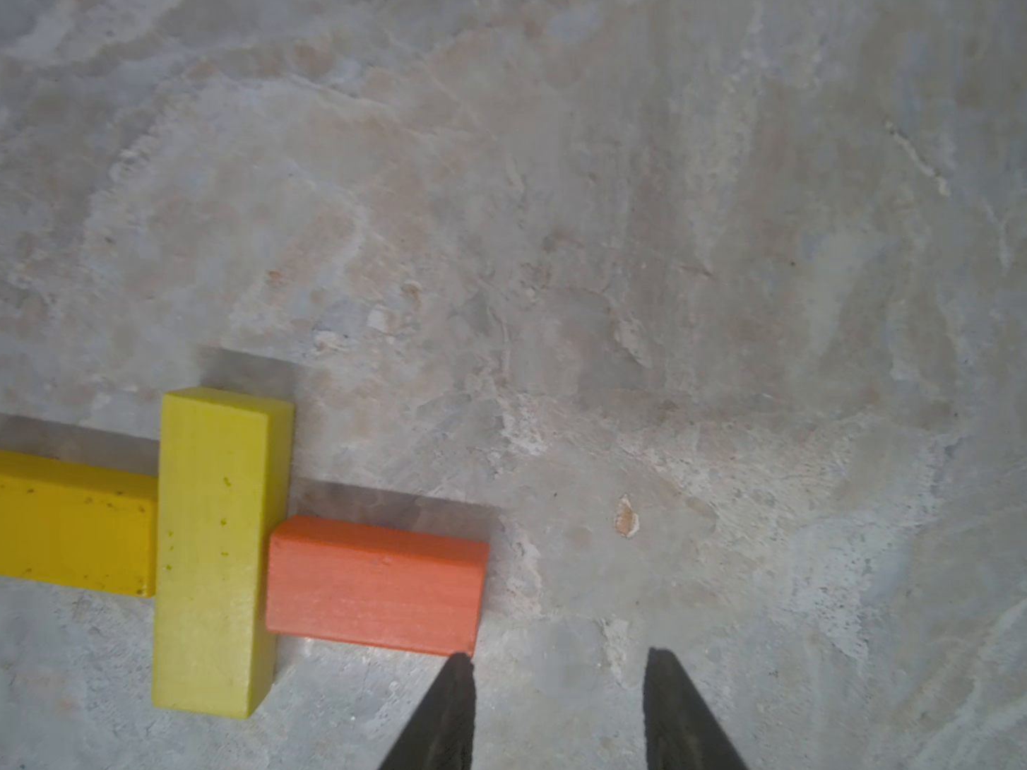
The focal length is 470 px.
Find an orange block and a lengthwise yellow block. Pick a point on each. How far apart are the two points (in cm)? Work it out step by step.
Orange block: pixel (376, 586), depth ≈ 13.8 cm
Lengthwise yellow block: pixel (224, 434), depth ≈ 13.1 cm
Difference in the image plane ≈ 5.7 cm
Depth difference = 13.8 - 13.1 = 0.7 cm
Distance = sqrt(difference in the image plane^2 + depth difference^2) = sqrt(5.7^2 + 0.7^2) = 5.7 cm
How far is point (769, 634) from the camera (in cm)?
15.8
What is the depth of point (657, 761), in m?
0.087
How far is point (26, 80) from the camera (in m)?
0.130
